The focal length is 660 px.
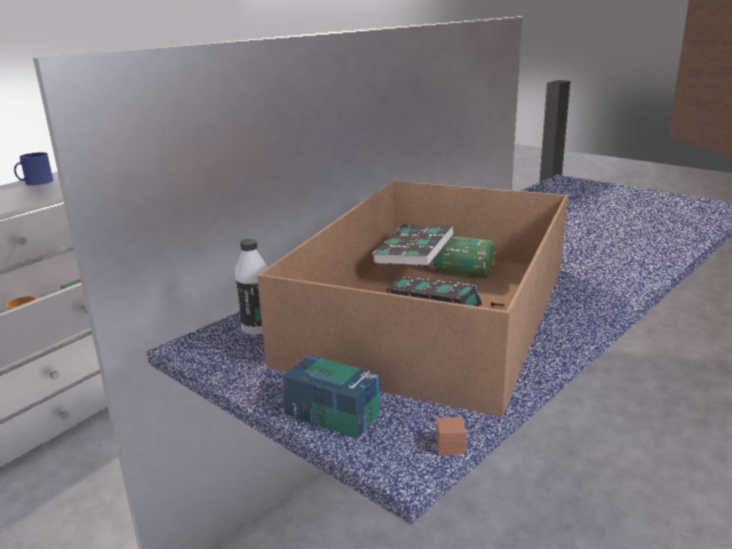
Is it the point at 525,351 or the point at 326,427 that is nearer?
the point at 326,427

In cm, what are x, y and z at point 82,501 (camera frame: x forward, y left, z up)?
(185.3, 79.3, -63.6)

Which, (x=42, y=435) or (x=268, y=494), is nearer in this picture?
(x=268, y=494)

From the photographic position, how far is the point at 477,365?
952 millimetres

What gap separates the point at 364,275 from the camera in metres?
1.46

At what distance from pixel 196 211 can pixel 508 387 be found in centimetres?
76.5

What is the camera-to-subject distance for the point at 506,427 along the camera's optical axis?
954 mm

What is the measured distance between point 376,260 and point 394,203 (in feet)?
0.88

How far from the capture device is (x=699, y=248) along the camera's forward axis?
156.1 centimetres

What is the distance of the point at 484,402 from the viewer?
97.1cm

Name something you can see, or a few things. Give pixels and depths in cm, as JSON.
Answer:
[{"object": "book", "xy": [413, 245], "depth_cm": 135.5}, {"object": "bottle", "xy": [249, 286], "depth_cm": 119.1}, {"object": "jar", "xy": [466, 257], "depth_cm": 139.6}, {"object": "cube", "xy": [451, 436], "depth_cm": 88.1}]

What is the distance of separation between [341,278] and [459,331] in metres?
0.45

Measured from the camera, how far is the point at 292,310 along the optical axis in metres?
1.05

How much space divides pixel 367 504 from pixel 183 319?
76.3 cm

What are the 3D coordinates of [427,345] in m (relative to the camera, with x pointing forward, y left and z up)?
(0.974, -0.090, -0.105)

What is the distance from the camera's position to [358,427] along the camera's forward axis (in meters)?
0.93

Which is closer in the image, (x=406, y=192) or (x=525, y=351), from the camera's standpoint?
(x=525, y=351)

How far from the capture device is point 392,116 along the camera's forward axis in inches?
70.44
